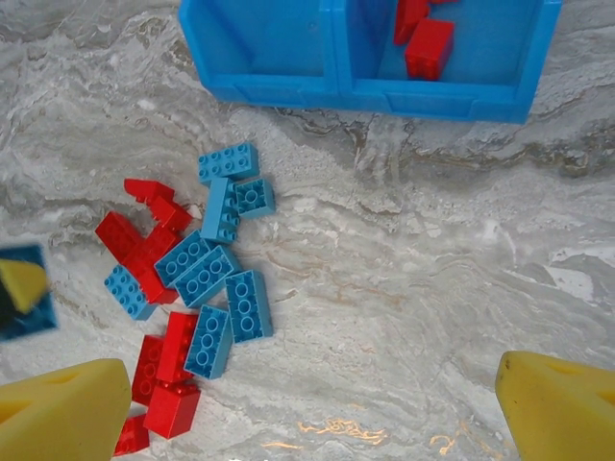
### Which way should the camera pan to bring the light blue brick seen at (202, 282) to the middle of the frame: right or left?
left

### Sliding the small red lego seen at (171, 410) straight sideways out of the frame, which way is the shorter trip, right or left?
left

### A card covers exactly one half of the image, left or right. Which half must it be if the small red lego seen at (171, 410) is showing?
right

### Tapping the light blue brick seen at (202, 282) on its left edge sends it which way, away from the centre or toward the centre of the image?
toward the centre

